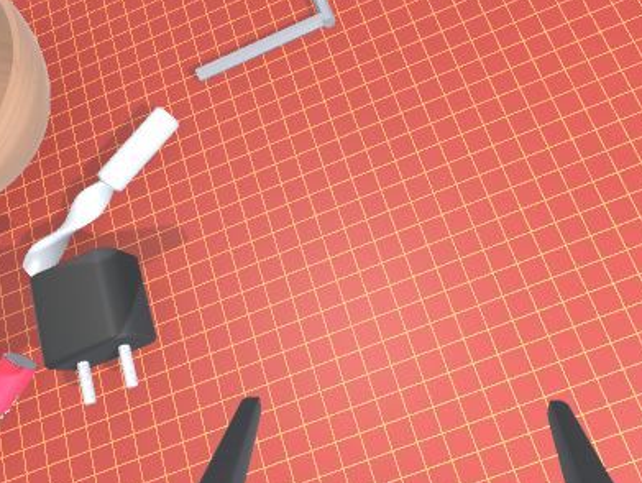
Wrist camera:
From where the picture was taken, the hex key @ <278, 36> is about 26.3 centimetres away.
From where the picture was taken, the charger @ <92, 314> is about 22.8 centimetres away.
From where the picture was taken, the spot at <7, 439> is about 25.5 centimetres away.
